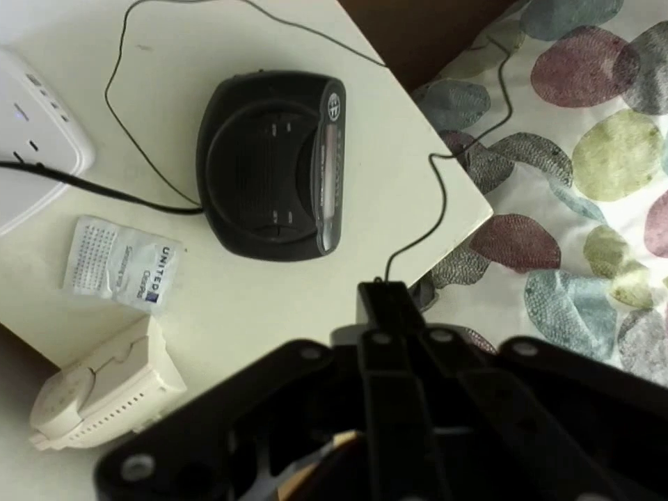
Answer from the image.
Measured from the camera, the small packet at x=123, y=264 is 38 cm away.
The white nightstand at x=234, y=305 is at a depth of 41 cm.
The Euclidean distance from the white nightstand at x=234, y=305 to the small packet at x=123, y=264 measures 9 cm.
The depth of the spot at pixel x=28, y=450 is 36 cm.
